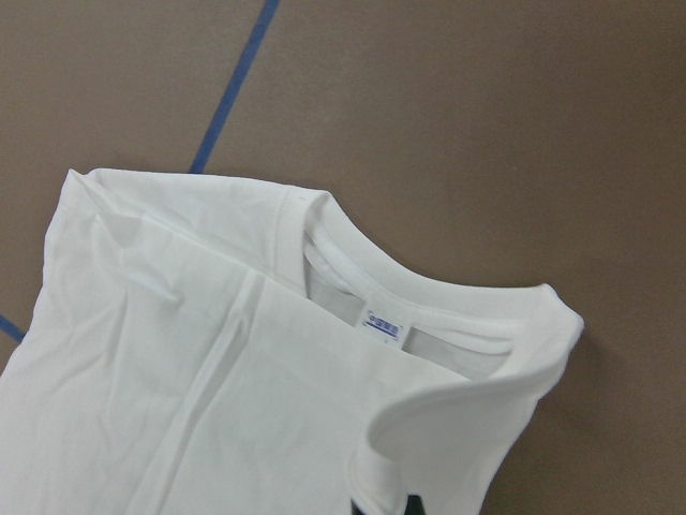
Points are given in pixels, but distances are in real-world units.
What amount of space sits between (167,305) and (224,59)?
0.175m

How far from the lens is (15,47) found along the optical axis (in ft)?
1.317

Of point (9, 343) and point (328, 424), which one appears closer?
point (328, 424)

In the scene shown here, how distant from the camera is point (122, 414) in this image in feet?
1.149

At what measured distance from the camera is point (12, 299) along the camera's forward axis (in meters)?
0.389

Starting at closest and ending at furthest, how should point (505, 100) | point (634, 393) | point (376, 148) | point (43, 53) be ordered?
point (634, 393)
point (505, 100)
point (376, 148)
point (43, 53)

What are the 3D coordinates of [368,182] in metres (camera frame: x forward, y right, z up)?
(0.311, 0.015, 0.046)

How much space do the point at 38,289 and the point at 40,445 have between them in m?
0.118

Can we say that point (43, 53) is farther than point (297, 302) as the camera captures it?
Yes

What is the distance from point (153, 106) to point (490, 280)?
0.264 m

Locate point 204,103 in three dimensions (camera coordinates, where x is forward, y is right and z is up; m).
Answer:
(0.347, -0.098, 0.107)

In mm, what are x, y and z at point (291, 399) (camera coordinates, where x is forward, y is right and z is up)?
(314, -34, -91)

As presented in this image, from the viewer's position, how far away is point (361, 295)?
0.304 m

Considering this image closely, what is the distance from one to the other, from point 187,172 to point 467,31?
0.206m

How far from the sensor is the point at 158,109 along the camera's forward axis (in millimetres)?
358

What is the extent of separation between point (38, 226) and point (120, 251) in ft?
0.278

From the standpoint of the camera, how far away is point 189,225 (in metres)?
0.338

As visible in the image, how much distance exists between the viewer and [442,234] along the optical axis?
0.296m

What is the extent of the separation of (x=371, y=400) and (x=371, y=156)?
5.94 inches

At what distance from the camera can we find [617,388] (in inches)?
10.44

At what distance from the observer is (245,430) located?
0.322m

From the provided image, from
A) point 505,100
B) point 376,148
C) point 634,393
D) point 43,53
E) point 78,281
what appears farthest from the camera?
point 43,53

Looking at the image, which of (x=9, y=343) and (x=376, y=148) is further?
(x=9, y=343)
